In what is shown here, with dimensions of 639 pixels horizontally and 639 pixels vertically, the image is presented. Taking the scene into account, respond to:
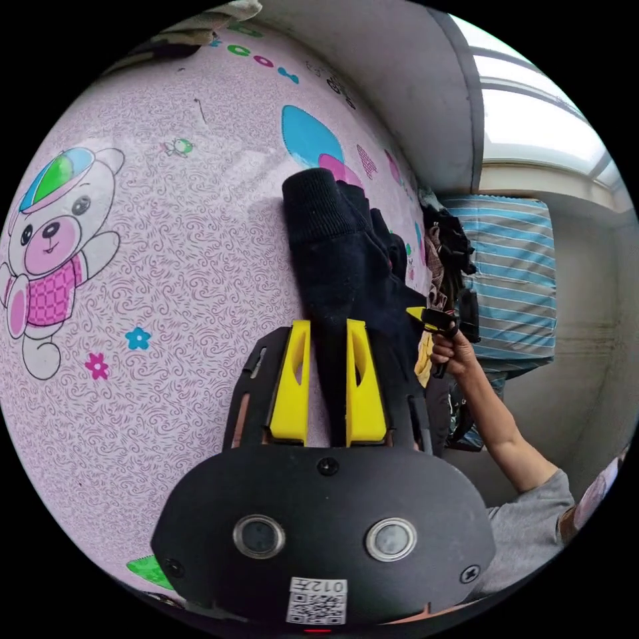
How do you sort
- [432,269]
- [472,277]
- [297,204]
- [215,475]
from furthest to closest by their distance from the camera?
[472,277] → [432,269] → [297,204] → [215,475]

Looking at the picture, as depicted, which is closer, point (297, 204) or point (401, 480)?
point (401, 480)

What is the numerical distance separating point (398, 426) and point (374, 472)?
24 millimetres

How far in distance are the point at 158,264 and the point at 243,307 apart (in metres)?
0.076

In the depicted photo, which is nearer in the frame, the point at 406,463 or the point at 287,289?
the point at 406,463

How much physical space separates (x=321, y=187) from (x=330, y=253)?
0.070 metres

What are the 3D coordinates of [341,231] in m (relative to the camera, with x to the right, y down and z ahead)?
(0.020, -0.093, 0.176)

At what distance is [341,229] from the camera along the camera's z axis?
17.5 cm

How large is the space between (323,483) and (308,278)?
0.177m

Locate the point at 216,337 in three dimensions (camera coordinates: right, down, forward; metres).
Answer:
(-0.081, 0.010, 0.132)

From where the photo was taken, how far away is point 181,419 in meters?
0.105

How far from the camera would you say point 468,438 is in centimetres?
143.6

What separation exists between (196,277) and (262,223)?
8.2 cm

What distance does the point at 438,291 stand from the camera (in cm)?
95.7

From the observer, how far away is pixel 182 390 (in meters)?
0.109

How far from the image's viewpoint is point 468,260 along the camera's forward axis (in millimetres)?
807

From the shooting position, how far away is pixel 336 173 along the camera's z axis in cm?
24.9

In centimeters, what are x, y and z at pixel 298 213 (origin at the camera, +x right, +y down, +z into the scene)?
(-2.3, -10.9, 16.6)

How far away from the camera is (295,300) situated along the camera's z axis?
19.6 cm

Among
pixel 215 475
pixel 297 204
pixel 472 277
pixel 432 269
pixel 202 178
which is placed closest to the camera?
pixel 215 475

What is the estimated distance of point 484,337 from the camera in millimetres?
1158

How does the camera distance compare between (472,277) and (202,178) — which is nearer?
(202,178)
